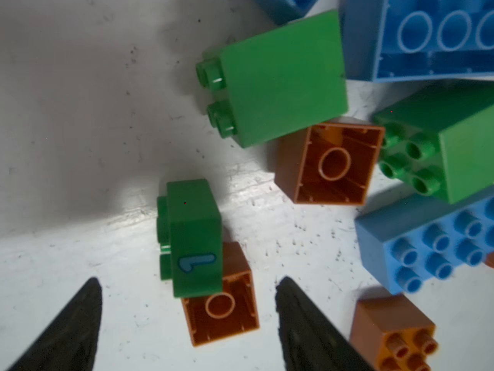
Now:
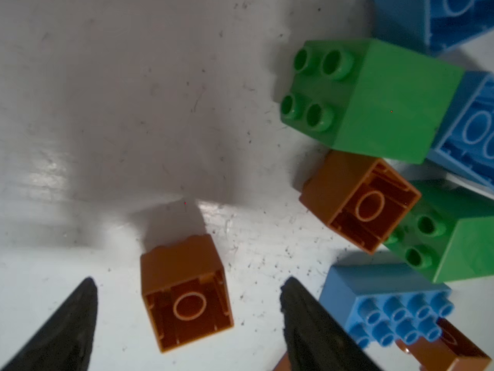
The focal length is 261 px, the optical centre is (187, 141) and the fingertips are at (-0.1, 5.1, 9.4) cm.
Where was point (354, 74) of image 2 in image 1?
[224, 80]
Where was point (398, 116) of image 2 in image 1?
[290, 88]
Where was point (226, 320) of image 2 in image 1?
[252, 321]
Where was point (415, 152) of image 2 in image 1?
[335, 104]
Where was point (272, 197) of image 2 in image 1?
[253, 188]
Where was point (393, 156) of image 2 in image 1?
[317, 118]
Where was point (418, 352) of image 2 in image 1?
out of view
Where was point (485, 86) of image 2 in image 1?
out of view
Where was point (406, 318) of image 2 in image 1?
[462, 240]
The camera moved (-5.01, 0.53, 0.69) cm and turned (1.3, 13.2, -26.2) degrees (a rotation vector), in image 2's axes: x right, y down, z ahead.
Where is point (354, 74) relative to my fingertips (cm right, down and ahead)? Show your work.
In image 1: (224, 80)
Lens distortion: small
Corrected for the turn = (224, 80) rotated by (-1.3, -13.2, 26.2) degrees = (187, 96)
Parallax in x = 187 - 354 = -167 px
Pixels from centre = 187 - 187 = 0 px
Depth = (focal length * move right - pixels from centre * move ahead) / parallax = (261 * (-5.01) - 0 * 0.69) / (-167) = (-1307.61 - 0) / (-167) = -1307.61 / (-167) = 7.8 cm
Right of the camera = (x - centre x) * depth / focal length = (354 - 187) * 7.8 / 261 = 5.0 cm
Down from the camera = (y - centre y) * depth / focal length = (74 - 141) * 7.8 / 261 = -2.0 cm
Offset = (right, down, depth) - fingertips = (5.0, -2.0, 7.8) - (-0.1, 5.1, 9.4) = (5.1, -7.1, -1.6) cm
Is that point where the fingertips would close? no
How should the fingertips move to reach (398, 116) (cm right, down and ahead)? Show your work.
In image 1: (290, 88)
Lens distortion: small
Corrected for the turn = (290, 88) rotated by (-1.3, -13.2, 26.2) degrees = (237, 132)
Parallax in x = 237 - 398 = -161 px
Pixels from centre = 237 - 187 = 50 px
Depth = (focal length * move right - pixels from centre * move ahead) / parallax = (261 * (-5.01) - 50 * 0.69) / (-161) = (-1307.61 - 34.5) / (-161) = -1342.11 / (-161) = 8.3 cm
Right of the camera = (x - centre x) * depth / focal length = (398 - 187) * 8.3 / 261 = 6.7 cm
Down from the camera = (y - centre y) * depth / focal length = (116 - 141) * 8.3 / 261 = -0.8 cm
Offset = (right, down, depth) - fingertips = (6.7, -0.8, 8.3) - (-0.1, 5.1, 9.4) = (6.8, -5.9, -1.1) cm
Is that point where the fingertips would close? no
